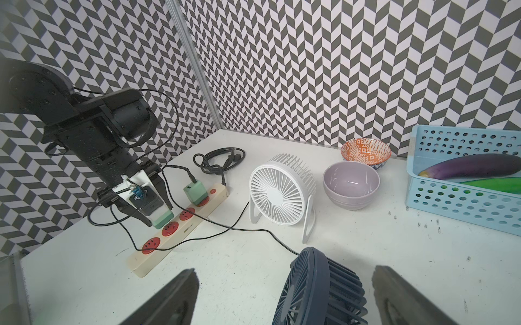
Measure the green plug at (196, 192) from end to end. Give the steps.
True span ≈ 5.1 cm
Endpoints: (190, 183), (202, 201)
Apparent span = √((202 − 190)² + (201 − 183)²) = 22 px
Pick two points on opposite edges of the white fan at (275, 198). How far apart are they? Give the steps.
True span ≈ 12.3 cm
Endpoints: (250, 198), (312, 198)
Apparent span = 312 − 250 = 62 px
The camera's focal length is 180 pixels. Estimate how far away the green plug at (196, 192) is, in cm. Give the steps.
Distance from the camera = focal length × true span / apparent span = 180 × 5.1 / 22 = 41.7 cm
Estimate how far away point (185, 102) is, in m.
0.769
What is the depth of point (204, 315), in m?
0.294
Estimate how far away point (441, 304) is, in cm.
25.4
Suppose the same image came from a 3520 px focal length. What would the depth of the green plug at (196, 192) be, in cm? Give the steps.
Distance from the camera = focal length × true span / apparent span = 3520 × 5.1 / 22 = 816.0 cm
